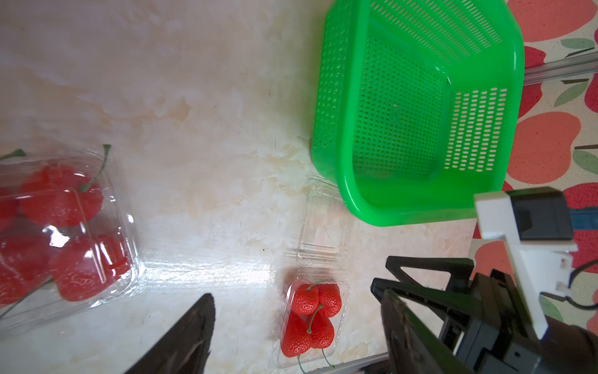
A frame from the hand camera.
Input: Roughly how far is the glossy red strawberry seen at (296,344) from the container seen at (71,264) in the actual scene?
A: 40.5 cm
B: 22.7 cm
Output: B
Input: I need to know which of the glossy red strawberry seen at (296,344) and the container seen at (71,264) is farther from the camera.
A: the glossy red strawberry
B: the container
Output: A
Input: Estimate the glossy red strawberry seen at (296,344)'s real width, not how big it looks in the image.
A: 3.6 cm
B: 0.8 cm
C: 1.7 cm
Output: A
